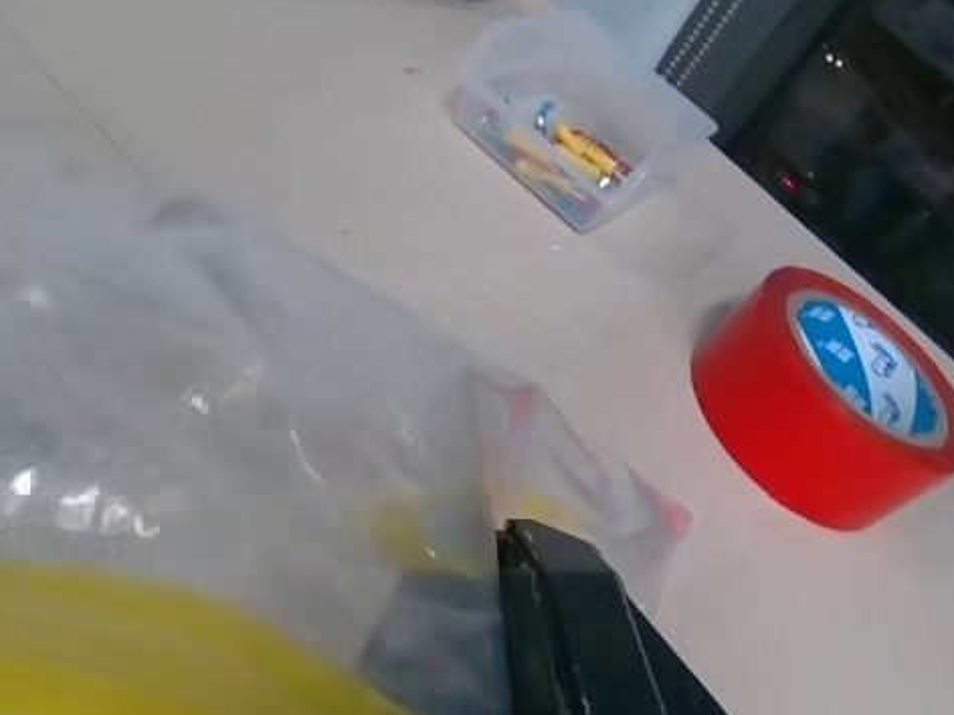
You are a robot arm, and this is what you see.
The red tape roll measures 10.3 centimetres across.
Looking through the camera, the red tape roll is about 29.4 centimetres away.
